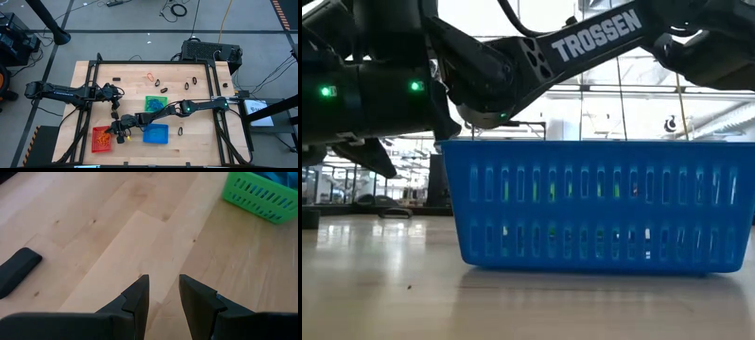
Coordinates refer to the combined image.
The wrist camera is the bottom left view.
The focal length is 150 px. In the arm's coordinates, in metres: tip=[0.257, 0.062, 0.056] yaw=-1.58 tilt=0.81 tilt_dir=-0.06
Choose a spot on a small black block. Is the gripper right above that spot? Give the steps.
Small black block: pixel (18, 269)
Where the gripper would land: (156, 300)
Error right in the picture ~ -0.152 m
Error up in the picture ~ 0.030 m
Picture right, in the arm's axes = (cos(yaw), sin(yaw)) = (cos(-1.58), sin(-1.58)) = (-0.009, -1.000)
Picture up, in the arm's axes = (-sin(yaw), cos(yaw)) = (1.000, -0.009)
Move = error right * picture right + error up * picture up = -0.152 * (-0.009, -1.000) + 0.030 * (1.000, -0.009) = (0.031, 0.152) m
New position = tip + move = (0.257, 0.062) + (0.031, 0.152) = (0.288, 0.214) m
Distance to move = sqrt(0.031**2 + 0.152**2) = 0.155 m
Lined up (within 0.02 m)? 0.155 >= 0.02, so no
